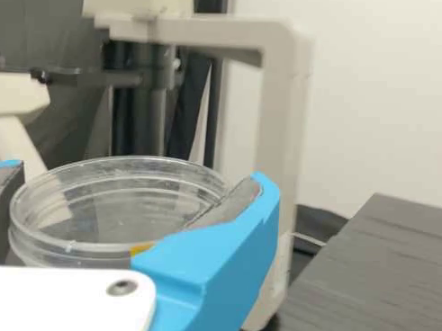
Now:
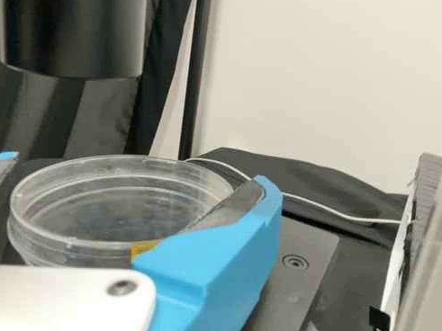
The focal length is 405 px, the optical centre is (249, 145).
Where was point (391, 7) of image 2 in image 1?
[358, 114]
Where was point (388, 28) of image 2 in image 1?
[359, 129]
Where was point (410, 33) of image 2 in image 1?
[376, 133]
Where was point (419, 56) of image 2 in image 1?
[386, 150]
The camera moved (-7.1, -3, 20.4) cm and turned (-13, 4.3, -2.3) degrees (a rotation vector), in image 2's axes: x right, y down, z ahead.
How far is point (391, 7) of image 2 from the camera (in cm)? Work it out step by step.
Same point in image 1: (358, 114)
Lens distortion: small
Without the rotation = (358, 114) rotated by (13, -4.3, 2.3) degrees = (333, 24)
Parallax in x = 333 - 391 = -58 px
Pixels from centre = 333 - 249 = 84 px
Depth = (focal length * move right - pixels from centre * move ahead) / parallax = (405 * (-7.1) - 84 * 20.4) / (-58) = (-2875.5 - 1713.6) / (-58) = -4589.1 / (-58) = 79.1 cm
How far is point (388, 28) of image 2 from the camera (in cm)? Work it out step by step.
Same point in image 1: (359, 129)
Lens distortion: small
Without the rotation = (359, 129) rotated by (13, -4.3, 2.3) degrees = (332, 40)
Parallax in x = 332 - 388 = -56 px
Pixels from centre = 332 - 249 = 83 px
Depth = (focal length * move right - pixels from centre * move ahead) / parallax = (405 * (-7.1) - 83 * 20.4) / (-56) = (-2875.5 - 1693.2) / (-56) = -4568.7 / (-56) = 81.6 cm
